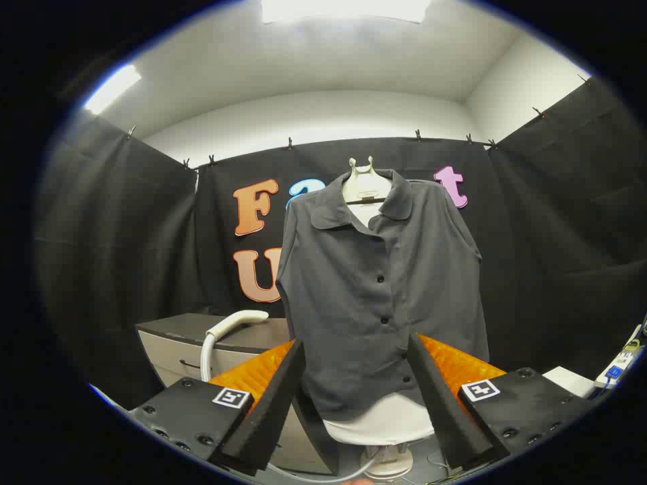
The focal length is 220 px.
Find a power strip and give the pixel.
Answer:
[621, 364]

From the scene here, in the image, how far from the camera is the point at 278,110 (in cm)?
179.7

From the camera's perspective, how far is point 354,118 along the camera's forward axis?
1.720 metres

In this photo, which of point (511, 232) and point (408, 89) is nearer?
point (511, 232)

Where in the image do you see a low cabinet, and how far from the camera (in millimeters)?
(186,337), 445 millimeters

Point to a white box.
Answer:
[569,380]

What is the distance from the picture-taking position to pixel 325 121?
172.8cm

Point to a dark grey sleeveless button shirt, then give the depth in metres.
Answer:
(381, 296), 0.406 metres

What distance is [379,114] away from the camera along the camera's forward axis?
171.8 centimetres

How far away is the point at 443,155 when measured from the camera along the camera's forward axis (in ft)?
3.562

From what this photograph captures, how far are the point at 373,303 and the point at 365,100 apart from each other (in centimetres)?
229.0

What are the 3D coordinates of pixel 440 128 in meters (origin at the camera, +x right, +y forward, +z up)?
(1.080, 1.650, 1.304)

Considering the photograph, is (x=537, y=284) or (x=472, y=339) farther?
(x=537, y=284)

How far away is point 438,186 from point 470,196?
78.1 cm

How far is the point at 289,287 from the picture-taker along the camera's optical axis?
1.414ft

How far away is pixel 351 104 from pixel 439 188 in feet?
6.366

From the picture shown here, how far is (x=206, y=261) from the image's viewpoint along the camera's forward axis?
1157 millimetres

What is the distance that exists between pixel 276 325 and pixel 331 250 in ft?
1.060

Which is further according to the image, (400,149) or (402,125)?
(402,125)

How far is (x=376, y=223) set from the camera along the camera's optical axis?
44.9cm

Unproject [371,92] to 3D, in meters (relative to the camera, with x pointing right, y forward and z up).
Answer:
(0.430, 1.802, 1.863)

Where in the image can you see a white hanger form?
(366, 180)
